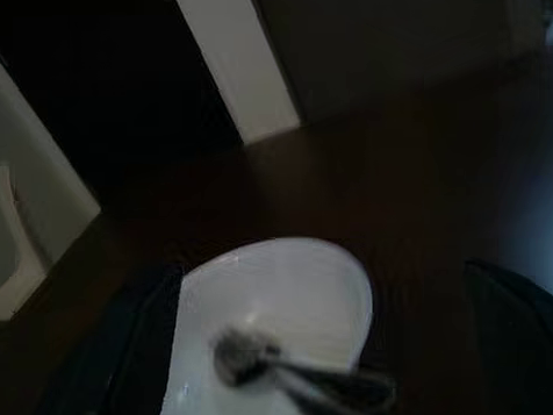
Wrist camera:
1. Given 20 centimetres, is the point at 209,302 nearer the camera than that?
nope
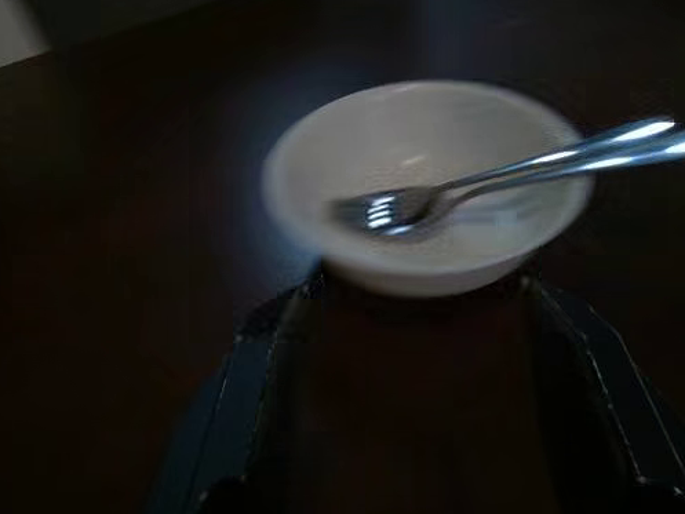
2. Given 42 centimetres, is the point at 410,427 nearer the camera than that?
yep
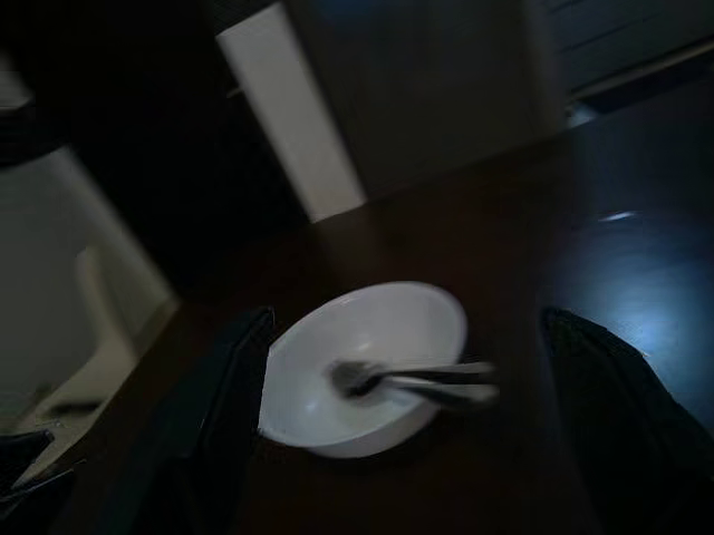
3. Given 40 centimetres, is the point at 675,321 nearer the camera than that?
yep
